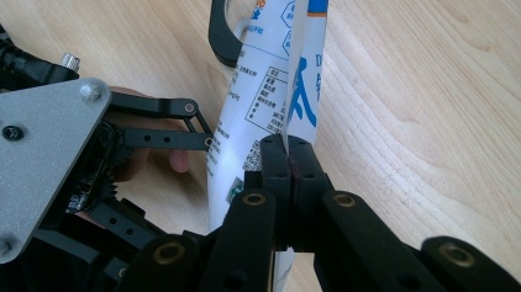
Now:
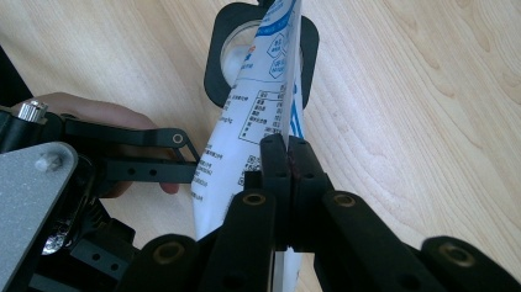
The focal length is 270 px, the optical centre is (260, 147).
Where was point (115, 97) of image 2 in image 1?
[123, 83]
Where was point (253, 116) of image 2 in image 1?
moved
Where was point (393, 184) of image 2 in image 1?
[430, 152]
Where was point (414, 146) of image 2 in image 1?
[449, 108]
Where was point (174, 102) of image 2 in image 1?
[183, 83]
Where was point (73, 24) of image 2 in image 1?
[81, 15]
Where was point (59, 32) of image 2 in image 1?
[68, 25]
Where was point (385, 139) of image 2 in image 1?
[415, 103]
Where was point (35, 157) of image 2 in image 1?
moved
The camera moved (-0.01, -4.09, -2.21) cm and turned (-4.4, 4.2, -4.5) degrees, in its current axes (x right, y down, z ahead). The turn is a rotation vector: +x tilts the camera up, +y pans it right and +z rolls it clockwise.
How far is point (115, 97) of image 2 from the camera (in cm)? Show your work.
Match in image 1: (123, 83)
Lens distortion: small
Corrected for the turn = (123, 83) rotated by (4.4, -4.2, 4.5) degrees = (100, 45)
Disparity in y = 45 - 97 = -52 px
Pixels from centre = 45 - 147 = -102 px
Depth = (focal length × move down - pixels from centre × move ahead) / disparity = (270 × (-4.09) - (-102) × (-2.21)) / (-52) = (-1104.3 - 225.42) / (-52) = -1329.72 / (-52) = 25.6 cm
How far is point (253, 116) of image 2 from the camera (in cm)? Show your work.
Match in image 1: it moved, so can't triangulate
Depth by eye ≈ 12.9 cm
